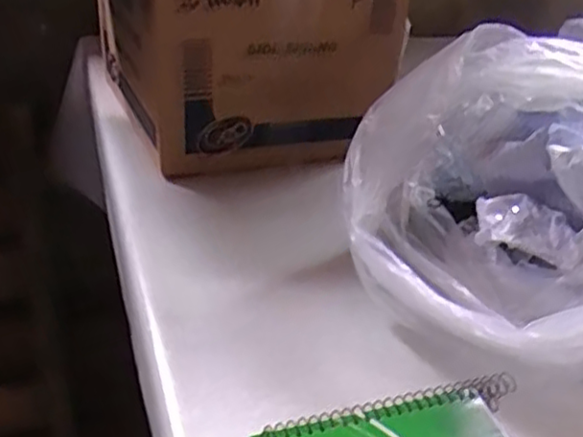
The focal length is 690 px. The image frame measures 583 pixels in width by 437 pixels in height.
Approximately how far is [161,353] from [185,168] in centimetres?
28.1

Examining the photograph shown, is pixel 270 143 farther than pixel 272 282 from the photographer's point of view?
Yes

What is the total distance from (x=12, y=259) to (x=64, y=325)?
0.468ft

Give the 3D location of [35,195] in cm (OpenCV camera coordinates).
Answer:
(-40.4, -3.4, 114.8)

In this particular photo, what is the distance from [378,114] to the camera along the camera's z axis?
1.941ft

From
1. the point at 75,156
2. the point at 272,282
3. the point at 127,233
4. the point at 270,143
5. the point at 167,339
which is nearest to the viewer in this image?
the point at 167,339

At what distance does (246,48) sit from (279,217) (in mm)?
180

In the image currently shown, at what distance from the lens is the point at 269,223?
0.701 meters

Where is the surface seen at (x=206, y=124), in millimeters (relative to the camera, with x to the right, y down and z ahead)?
(-87, -98, 743)

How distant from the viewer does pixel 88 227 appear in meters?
1.181

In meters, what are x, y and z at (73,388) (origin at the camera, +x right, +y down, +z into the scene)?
(-0.394, 0.310, 1.278)

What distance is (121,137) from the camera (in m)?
0.811

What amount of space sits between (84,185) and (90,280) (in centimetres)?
16.8

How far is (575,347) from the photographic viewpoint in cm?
44.8

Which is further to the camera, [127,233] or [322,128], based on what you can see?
[322,128]

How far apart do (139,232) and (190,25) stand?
0.208 metres

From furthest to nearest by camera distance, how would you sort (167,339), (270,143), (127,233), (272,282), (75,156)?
(75,156) → (270,143) → (127,233) → (272,282) → (167,339)

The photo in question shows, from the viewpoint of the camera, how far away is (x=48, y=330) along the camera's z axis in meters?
1.223

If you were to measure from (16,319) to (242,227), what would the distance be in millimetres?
684

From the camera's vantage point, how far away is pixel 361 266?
0.536 meters

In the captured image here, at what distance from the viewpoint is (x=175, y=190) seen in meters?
0.735

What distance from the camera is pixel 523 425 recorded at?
1.572 feet

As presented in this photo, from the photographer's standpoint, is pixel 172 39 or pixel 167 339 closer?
pixel 167 339
